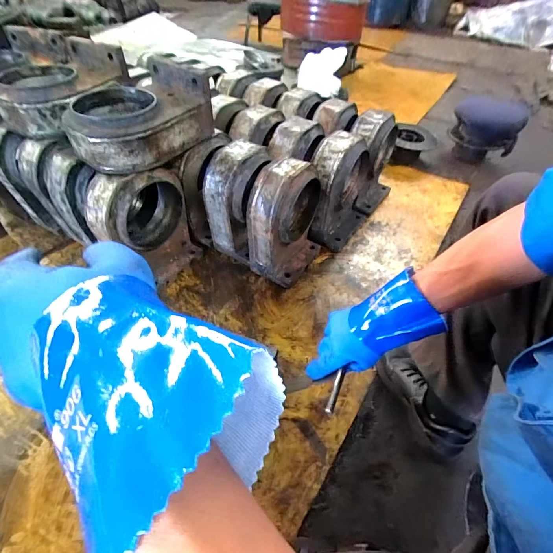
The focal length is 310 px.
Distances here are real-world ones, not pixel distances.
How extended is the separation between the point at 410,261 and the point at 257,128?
25.03 inches

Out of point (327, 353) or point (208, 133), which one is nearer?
point (327, 353)

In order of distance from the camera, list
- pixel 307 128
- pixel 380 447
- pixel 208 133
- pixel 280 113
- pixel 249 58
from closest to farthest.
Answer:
pixel 380 447 < pixel 208 133 < pixel 307 128 < pixel 280 113 < pixel 249 58

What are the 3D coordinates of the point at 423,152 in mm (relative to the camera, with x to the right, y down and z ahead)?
(691, -585, 1486)

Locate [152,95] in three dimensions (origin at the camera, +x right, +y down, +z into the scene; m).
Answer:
(-0.296, -0.431, 0.751)

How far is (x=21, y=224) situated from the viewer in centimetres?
105.1

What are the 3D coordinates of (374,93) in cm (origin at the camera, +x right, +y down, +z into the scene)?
(73.4, -137.9, 236.7)

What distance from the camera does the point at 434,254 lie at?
1.029 meters

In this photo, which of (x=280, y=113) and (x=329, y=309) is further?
(x=280, y=113)

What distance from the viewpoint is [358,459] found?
0.614 m

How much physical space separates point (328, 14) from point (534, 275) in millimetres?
2624

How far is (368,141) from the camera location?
100.8cm

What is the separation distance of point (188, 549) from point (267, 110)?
1068 mm

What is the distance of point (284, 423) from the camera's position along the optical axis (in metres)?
0.645

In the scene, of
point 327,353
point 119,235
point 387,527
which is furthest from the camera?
point 119,235

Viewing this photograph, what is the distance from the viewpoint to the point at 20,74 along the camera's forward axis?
2.676ft

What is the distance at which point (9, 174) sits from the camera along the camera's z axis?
0.886 meters

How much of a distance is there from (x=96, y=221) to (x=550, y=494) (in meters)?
0.820

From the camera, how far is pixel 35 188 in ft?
2.722

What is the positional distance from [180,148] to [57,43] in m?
0.653

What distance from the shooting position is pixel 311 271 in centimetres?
94.9

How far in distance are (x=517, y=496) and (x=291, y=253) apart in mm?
773

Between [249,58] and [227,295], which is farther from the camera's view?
[249,58]
